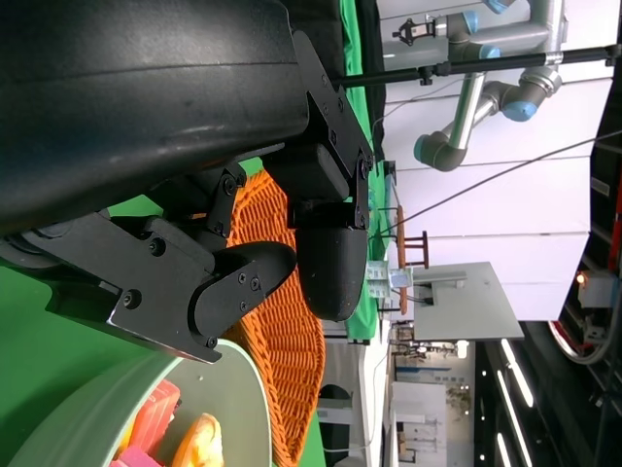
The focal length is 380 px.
Please report the distance between the lens and the basket at column 287, row 332.
A) 2.8 feet B) 8.0 feet C) 1.6 feet D) 4.7 feet
Answer: C
Tell me if the surface at column 446, row 428 is nearer to the camera than 8.3 feet.
A) No B) Yes
Answer: A
What's the depth to the surface at column 582, row 374?
A) 14.9 feet B) 7.9 feet C) 4.2 feet
Answer: A
How far is the basket at column 287, row 332 located from the surface at column 445, row 164?
A) 6.3 feet B) 3.8 feet
Answer: B
Which is closer to the camera if you compare the surface at column 445, row 164 and the surface at column 51, row 425?
A) the surface at column 445, row 164 B) the surface at column 51, row 425
Answer: B
Guess how far the surface at column 589, row 37 is from the lens.
A) 5.0 feet B) 1.8 feet C) 3.6 feet D) 2.5 feet
Answer: A
Work out how far the surface at column 412, row 183 is from the camera's viewpoint.
A) 3.5 feet B) 6.7 feet C) 1.8 feet
Answer: B
Estimate the distance from the camera to the surface at column 438, row 79.
A) 3.3 feet B) 5.7 feet
Answer: B
